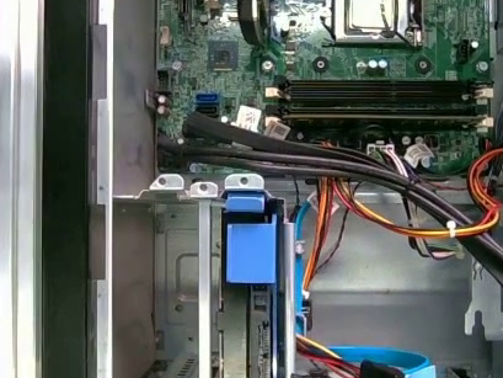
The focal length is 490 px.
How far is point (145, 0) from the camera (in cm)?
33.9
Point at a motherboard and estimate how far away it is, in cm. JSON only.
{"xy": [316, 21], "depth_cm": 35.6}
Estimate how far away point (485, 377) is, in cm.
35.8
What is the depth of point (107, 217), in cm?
20.4
